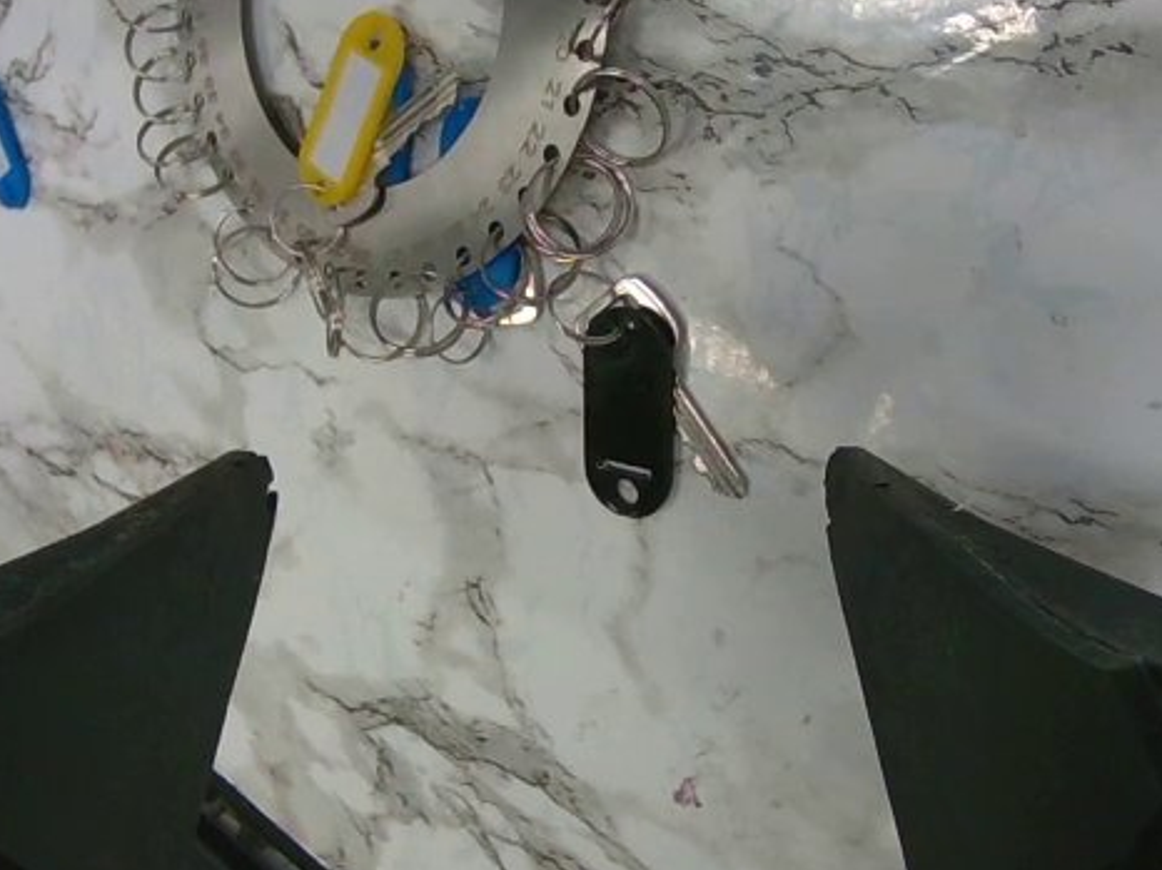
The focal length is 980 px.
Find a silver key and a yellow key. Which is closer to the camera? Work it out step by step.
Silver key: at (716, 462), depth ≈ 21.1 cm
Yellow key: at (352, 110), depth ≈ 23.4 cm
Compare the depths: 21.1 < 23.4
Closer: silver key
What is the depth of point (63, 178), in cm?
31.8
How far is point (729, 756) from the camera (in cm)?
22.3
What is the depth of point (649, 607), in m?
0.23
